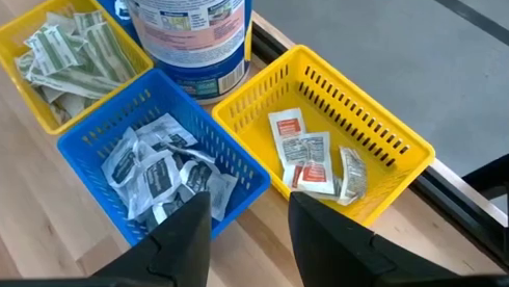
How far apart are the fingertips and the slotted blue bin at (152, 98)?
23.9 cm.
In gripper-forward terms, how far away is the yellow bin at (74, 1) from the tips?
30.4 cm.
Which way, up or down in its own camera frame, should the end effector shift to point directly at the yellow bin at (74, 1)?
Up.
Work out how far left or right the yellow bin at (74, 1) is from the claw.
17.4 cm to the left.
